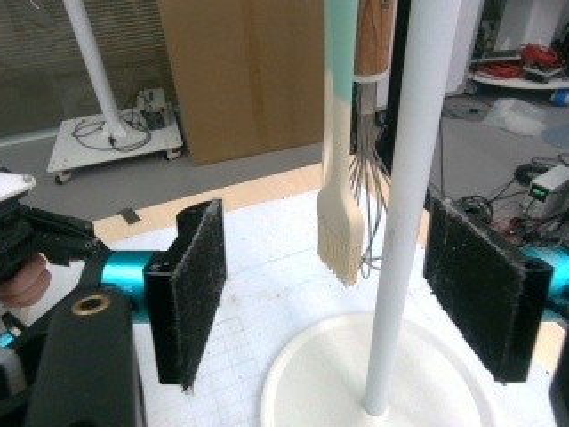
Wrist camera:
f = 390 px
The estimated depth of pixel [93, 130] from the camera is 2.23 m.
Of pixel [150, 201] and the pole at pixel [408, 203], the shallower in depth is the pole at pixel [408, 203].
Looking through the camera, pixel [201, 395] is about 0.38 m away.
